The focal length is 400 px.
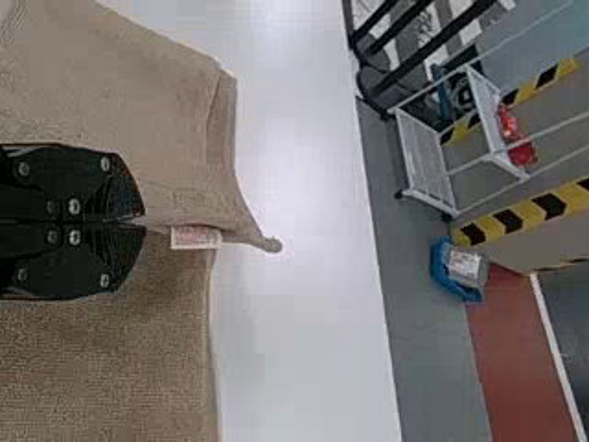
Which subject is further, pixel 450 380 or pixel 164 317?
pixel 450 380

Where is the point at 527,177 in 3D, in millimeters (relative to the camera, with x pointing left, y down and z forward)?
(-1058, -197, 1854)

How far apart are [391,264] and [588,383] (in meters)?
1.827

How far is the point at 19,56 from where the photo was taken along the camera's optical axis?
0.931 ft

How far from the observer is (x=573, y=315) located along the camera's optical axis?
2861 mm

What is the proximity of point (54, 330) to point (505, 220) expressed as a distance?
2.118m

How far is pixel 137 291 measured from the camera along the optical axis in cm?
26.4

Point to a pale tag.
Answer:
(196, 238)

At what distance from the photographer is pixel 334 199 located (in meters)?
0.441

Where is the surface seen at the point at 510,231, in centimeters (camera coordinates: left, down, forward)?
(-105.6, 4.9, 199.1)

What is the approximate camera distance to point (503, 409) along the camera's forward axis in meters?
1.913

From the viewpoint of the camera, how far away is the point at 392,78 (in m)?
2.173

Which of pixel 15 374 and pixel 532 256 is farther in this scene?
pixel 532 256

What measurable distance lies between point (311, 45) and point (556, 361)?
2664mm

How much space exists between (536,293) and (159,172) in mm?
2897

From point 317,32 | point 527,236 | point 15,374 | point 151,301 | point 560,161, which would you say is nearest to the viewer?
point 15,374

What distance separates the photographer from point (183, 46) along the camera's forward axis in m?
0.371

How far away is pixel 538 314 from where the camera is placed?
8.292 ft
